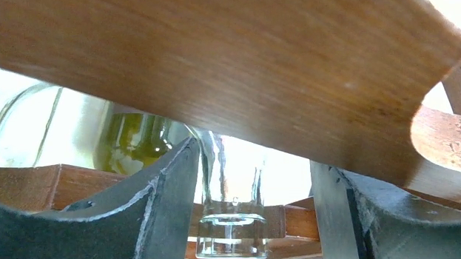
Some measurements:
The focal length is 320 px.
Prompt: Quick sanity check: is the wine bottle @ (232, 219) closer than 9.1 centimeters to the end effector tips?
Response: yes

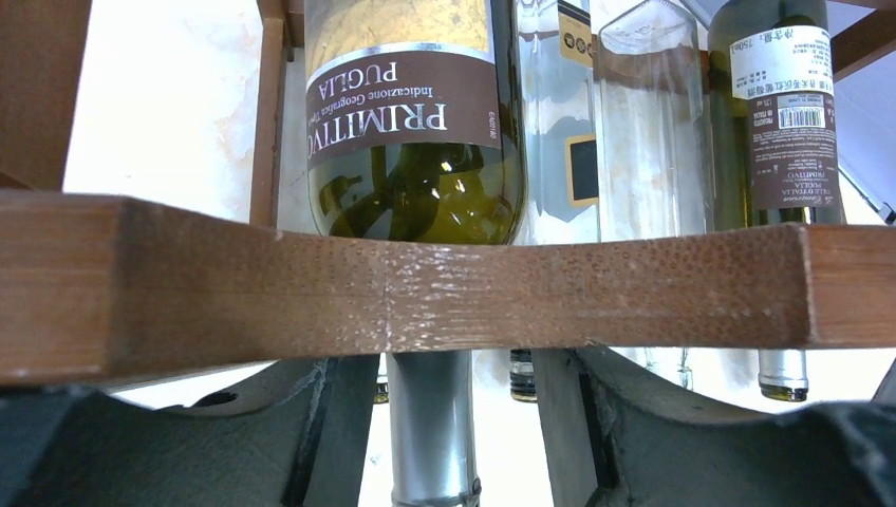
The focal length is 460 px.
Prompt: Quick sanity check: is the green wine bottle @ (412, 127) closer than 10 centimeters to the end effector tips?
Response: yes

